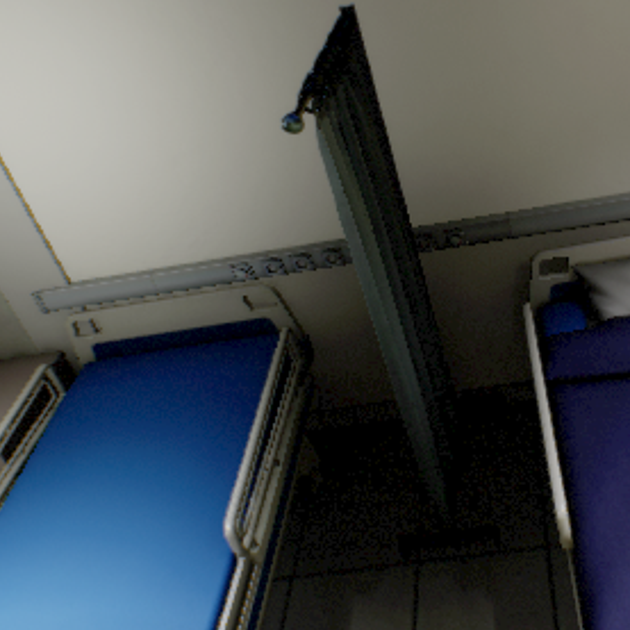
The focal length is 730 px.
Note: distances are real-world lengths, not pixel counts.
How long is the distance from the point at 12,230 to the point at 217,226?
0.82 metres

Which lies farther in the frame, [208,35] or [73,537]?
[73,537]

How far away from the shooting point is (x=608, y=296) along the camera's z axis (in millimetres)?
2567

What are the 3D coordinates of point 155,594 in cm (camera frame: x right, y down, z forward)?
(-44, 83, 247)

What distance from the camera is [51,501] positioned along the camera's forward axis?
9.66ft

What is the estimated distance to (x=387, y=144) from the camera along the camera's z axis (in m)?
2.64

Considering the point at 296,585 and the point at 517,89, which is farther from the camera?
the point at 296,585

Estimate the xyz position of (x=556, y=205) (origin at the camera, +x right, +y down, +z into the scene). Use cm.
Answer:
(96, -44, 273)

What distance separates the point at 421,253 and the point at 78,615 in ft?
5.49

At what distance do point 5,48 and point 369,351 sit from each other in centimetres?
183

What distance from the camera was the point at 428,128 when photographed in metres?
2.64

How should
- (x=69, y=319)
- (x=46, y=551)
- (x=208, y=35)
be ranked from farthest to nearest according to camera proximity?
(x=69, y=319), (x=46, y=551), (x=208, y=35)

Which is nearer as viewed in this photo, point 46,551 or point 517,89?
point 517,89

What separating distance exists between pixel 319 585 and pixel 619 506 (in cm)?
134

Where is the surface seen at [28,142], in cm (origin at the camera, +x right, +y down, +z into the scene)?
(-105, -68, 299)

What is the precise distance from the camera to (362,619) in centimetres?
280

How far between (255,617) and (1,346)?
1.87 m

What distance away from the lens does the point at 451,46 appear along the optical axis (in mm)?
2442

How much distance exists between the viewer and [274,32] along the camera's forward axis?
254 centimetres

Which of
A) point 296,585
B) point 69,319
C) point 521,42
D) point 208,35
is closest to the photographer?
point 521,42

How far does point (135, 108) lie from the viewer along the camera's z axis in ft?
9.25

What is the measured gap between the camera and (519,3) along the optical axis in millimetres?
2303

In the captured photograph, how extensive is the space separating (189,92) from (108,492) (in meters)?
1.46
